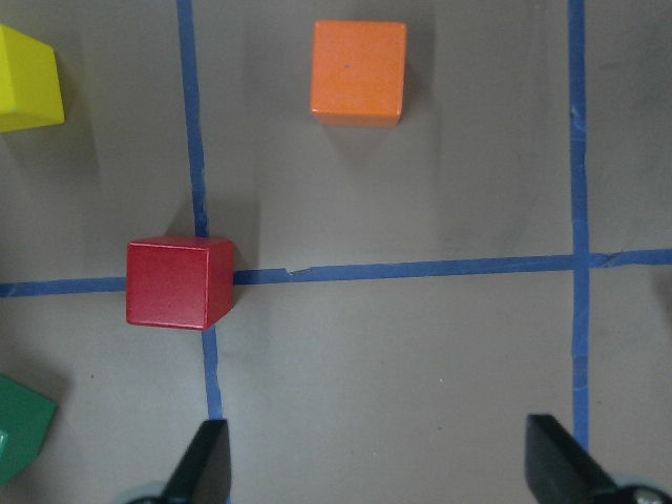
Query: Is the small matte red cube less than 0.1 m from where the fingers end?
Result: No.
